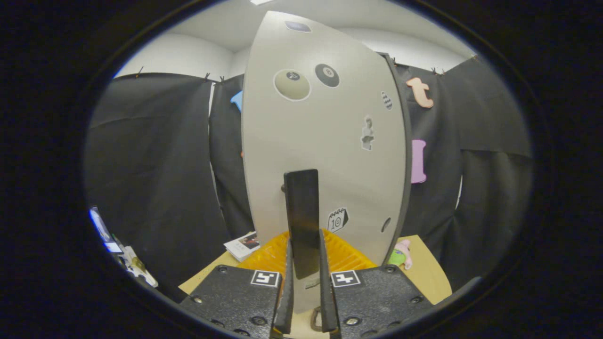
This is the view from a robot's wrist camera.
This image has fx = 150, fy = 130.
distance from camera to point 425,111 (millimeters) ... 605
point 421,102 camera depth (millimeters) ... 600
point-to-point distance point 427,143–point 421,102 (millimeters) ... 287
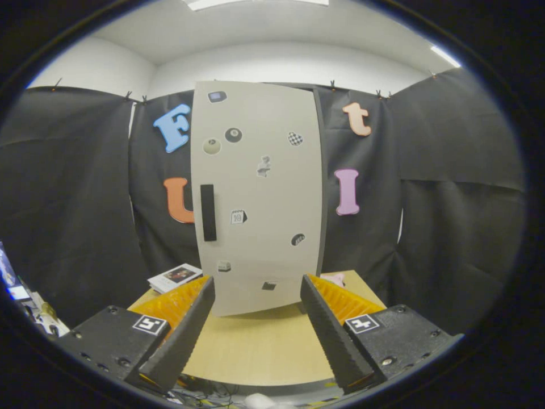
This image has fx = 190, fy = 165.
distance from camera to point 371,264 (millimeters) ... 1119
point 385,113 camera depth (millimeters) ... 988
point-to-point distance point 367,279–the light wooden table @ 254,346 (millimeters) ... 1038
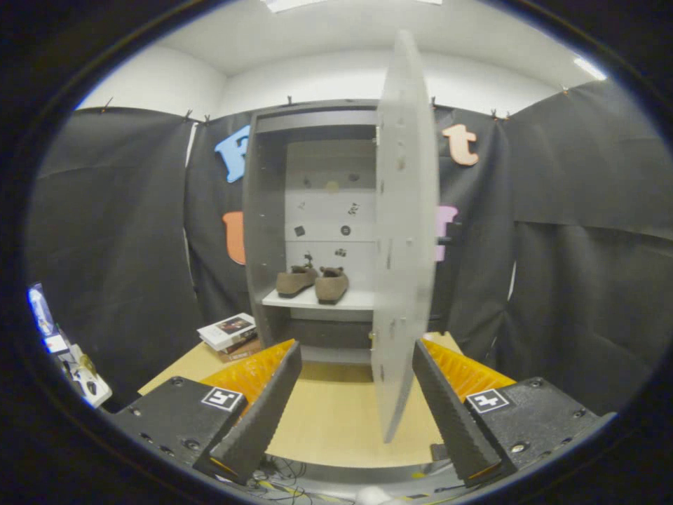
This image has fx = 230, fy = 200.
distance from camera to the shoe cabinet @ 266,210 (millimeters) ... 640
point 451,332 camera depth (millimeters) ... 1071
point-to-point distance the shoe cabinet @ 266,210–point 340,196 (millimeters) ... 236
